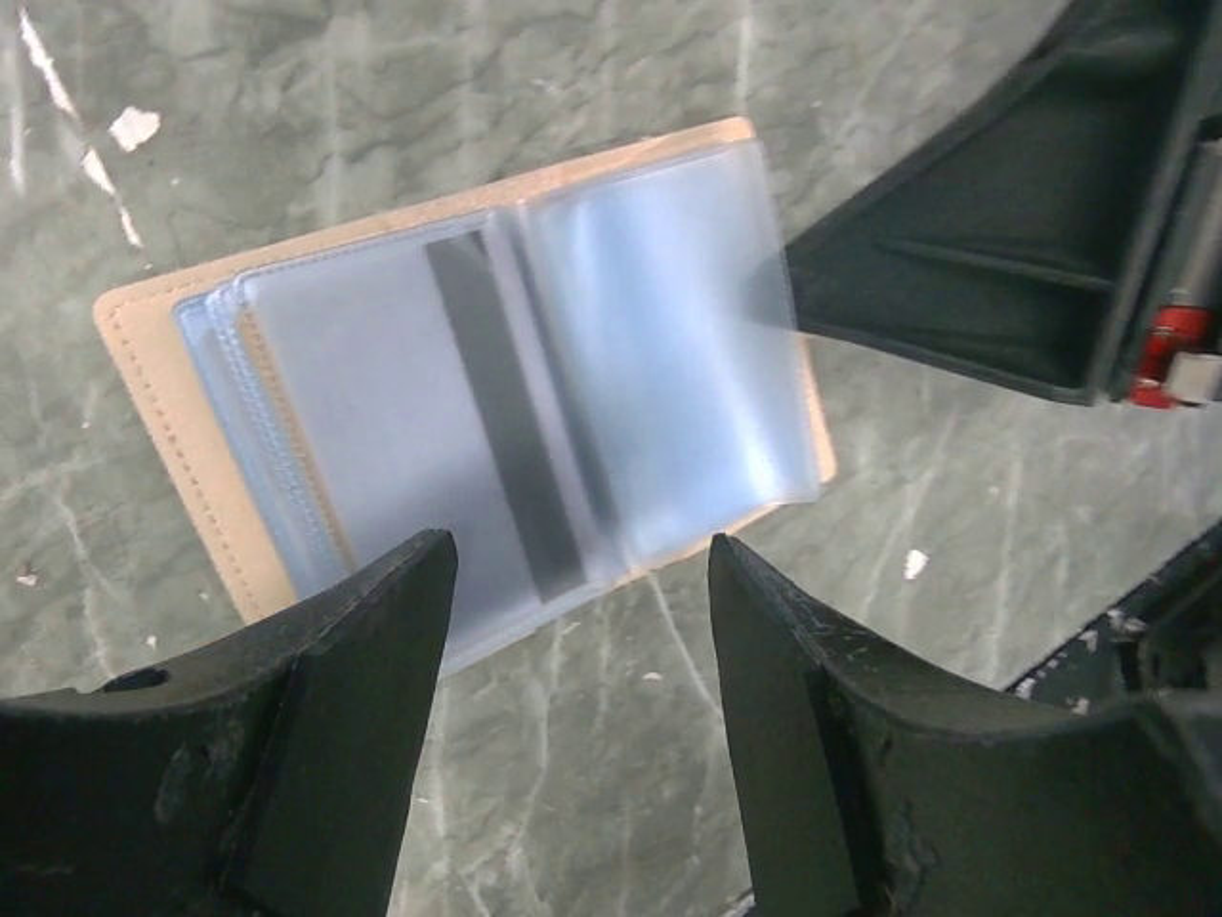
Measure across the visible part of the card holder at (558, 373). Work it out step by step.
Real span ≈ 10.2 cm
Edge pixels: (457, 206), (578, 603)
Span in pixels = √((578 − 457)² + (603 − 206)²) = 415 px
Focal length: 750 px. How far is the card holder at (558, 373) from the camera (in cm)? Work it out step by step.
Distance = focal length × real span / span in pixels = 750 × 10.2 / 415 = 18.4 cm
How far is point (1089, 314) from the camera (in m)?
0.15
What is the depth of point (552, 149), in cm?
17.6
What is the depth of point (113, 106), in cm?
13.8
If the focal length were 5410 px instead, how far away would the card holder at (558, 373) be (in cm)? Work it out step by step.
Distance = focal length × real span / span in pixels = 5410 × 10.2 / 415 = 133.0 cm
